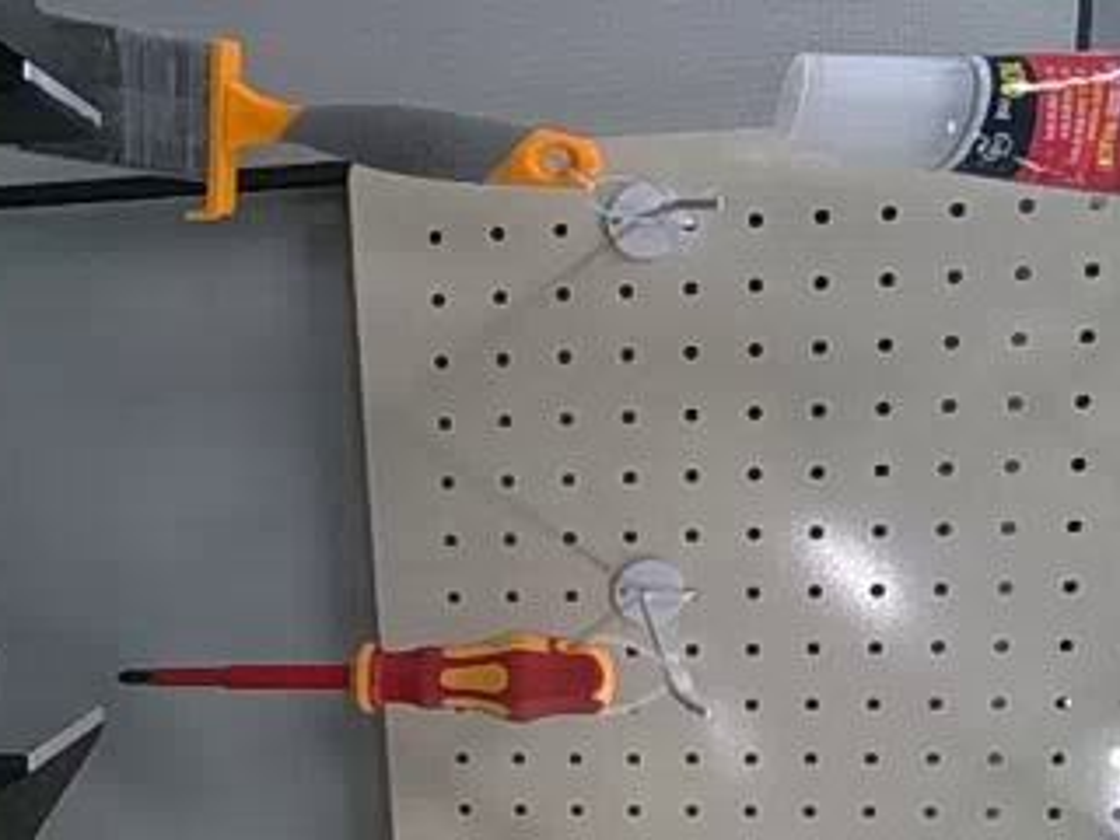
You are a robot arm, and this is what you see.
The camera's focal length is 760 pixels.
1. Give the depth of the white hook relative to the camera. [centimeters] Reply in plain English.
The photo places the white hook at a depth of 36.3 centimeters.
